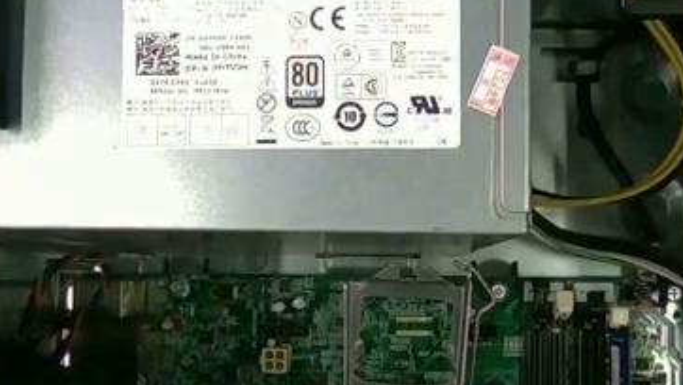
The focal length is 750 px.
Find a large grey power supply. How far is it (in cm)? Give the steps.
Location: (255, 57)
Edge pixels: (25, 56), (527, 61)
Apparent span = sqrt((527 - 25)**2 + (61 - 56)**2) = 502 px
Physical span ~ 11.6 cm
Distance from the camera = focal length * physical span / apparent span = 750 * 11.6 / 502 = 17.3 cm
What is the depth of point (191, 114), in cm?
17.1
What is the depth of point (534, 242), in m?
0.319
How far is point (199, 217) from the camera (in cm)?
17.0
